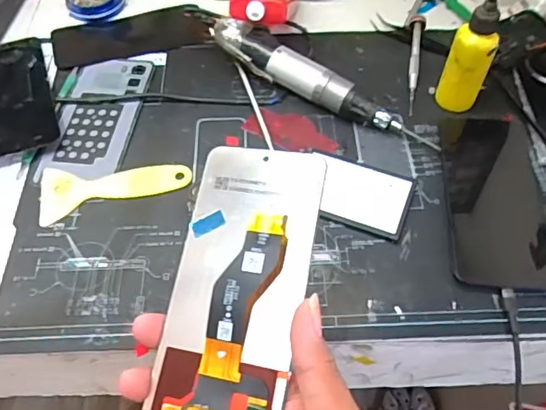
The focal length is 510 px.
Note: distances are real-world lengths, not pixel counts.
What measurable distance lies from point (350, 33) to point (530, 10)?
0.586 feet

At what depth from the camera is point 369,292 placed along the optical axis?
37.8 centimetres

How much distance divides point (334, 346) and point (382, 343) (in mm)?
35

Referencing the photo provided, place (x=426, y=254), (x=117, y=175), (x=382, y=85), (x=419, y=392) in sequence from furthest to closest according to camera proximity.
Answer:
1. (x=419, y=392)
2. (x=382, y=85)
3. (x=117, y=175)
4. (x=426, y=254)

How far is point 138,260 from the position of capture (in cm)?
39.6

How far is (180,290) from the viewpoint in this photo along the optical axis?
282 mm

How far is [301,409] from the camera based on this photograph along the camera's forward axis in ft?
0.80

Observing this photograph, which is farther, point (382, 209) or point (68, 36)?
point (68, 36)

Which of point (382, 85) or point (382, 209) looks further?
point (382, 85)

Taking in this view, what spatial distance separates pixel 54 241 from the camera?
405 millimetres

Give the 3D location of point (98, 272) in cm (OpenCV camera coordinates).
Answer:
(-13.3, 5.1, 38.9)

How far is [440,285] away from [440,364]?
0.249 feet

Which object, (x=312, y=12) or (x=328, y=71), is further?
(x=312, y=12)

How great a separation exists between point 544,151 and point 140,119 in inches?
14.06

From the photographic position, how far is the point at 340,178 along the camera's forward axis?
0.43 meters

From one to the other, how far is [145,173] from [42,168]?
0.09 m

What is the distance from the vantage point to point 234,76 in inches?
19.77

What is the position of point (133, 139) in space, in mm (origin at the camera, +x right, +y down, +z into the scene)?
(-126, -59, 459)

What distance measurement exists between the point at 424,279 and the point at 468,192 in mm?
499

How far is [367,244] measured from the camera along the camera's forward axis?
15.71 inches

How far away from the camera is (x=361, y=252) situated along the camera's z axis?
396 mm

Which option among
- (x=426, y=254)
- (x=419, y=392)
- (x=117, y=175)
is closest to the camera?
(x=426, y=254)

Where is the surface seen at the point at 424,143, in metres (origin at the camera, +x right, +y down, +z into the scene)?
(0.134, -0.054, 0.450)
